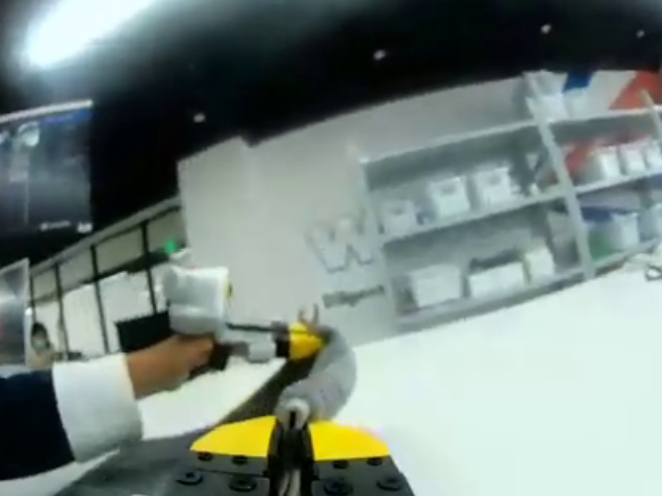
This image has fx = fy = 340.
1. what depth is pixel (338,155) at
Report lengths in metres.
Estimated at 3.055 m.
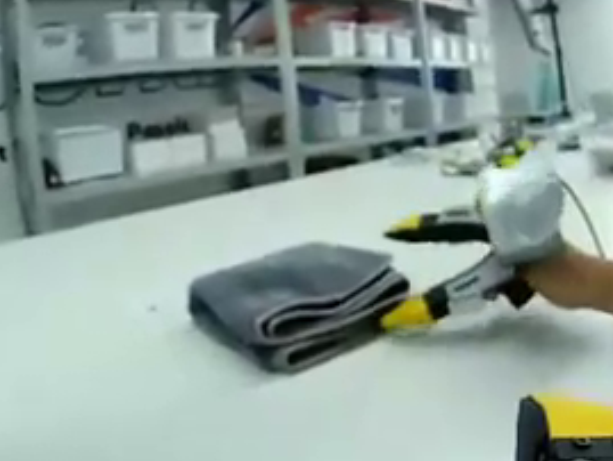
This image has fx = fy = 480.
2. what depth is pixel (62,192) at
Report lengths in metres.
Estimated at 2.087 m.
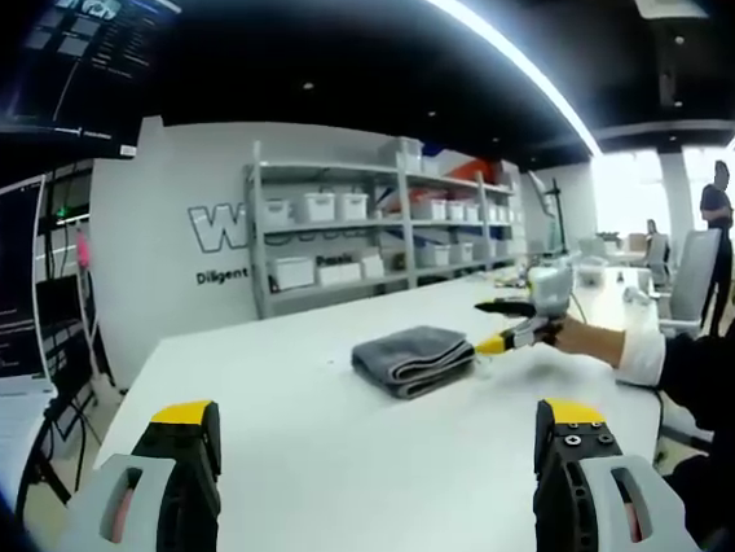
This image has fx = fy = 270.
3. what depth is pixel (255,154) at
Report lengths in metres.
Estimated at 1.989 m.
